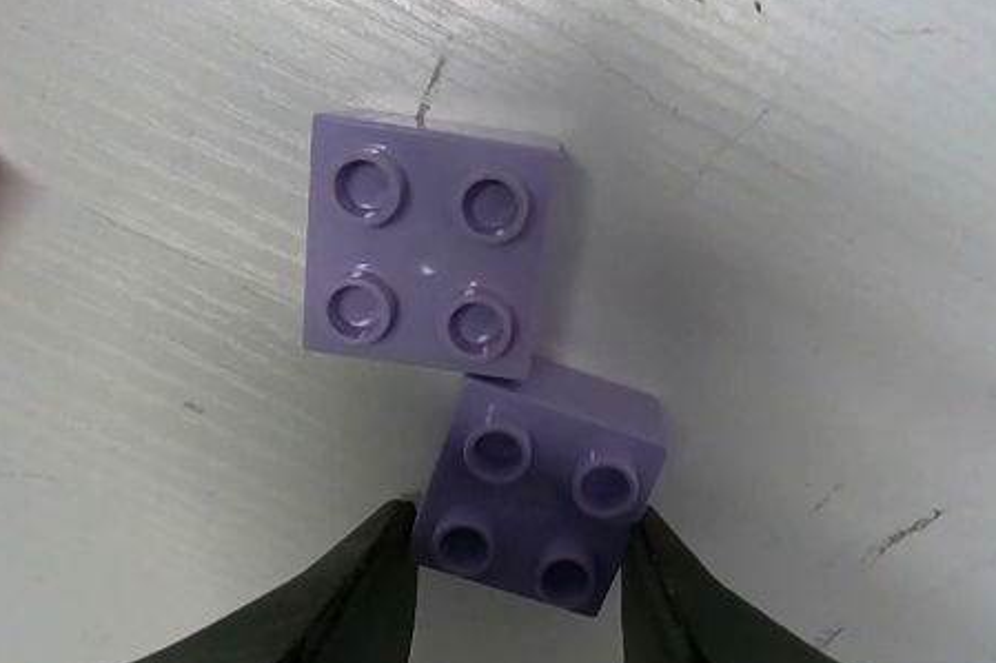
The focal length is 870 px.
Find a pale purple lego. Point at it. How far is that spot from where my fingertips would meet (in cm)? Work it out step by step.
Where the fingertips would meet: at (520, 522), depth ≈ 14.9 cm
Pale purple lego: at (553, 455), depth ≈ 12.6 cm
Forward = object depth - fingertip depth = 12.6 - 14.9 = -2.3 cm
Right of the fingertips ≈ 0.6 cm
Down from the fingertips ≈ -1.2 cm
Distance = √(forward² + right² + down²) = √((-2.3)² + 0.6² + (-1.2)²) = 2.7 cm
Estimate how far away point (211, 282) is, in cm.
13.5
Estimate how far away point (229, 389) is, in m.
0.14
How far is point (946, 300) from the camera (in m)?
0.14
